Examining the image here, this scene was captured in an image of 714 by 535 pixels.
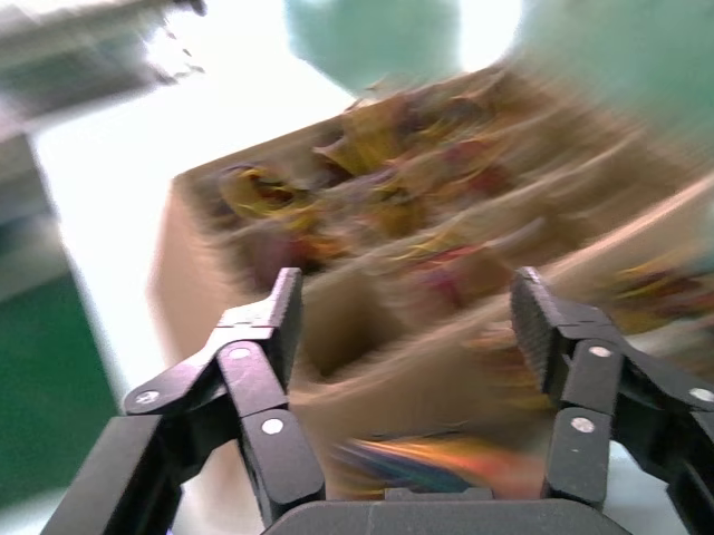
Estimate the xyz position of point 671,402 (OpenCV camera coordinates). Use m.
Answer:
(0.062, 0.027, 0.094)

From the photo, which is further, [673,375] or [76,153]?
[76,153]

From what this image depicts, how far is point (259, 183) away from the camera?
411 mm

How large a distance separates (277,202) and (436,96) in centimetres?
19.9

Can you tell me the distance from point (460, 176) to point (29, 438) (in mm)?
1355

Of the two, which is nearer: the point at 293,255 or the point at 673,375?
the point at 673,375

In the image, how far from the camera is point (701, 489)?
84 millimetres

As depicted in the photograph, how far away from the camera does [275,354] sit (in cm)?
12.0

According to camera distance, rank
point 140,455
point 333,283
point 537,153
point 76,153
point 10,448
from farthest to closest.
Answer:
point 10,448 > point 76,153 > point 537,153 > point 333,283 > point 140,455

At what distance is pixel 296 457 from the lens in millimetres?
81

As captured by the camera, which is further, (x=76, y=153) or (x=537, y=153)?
(x=76, y=153)

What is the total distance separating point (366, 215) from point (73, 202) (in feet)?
1.860

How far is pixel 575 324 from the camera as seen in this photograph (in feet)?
0.387

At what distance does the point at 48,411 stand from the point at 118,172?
2.900ft

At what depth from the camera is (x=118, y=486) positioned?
0.076m

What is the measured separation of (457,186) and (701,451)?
34.2cm

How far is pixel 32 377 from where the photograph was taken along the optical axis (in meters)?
1.367

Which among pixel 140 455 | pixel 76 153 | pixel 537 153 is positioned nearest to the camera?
pixel 140 455

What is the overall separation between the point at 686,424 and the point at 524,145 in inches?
15.18

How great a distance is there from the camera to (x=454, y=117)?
47.4 cm

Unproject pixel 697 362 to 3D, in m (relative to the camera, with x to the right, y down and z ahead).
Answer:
(0.223, 0.062, 0.307)

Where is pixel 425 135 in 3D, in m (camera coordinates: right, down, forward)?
(0.065, -0.126, 0.462)

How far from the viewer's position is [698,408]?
0.089m
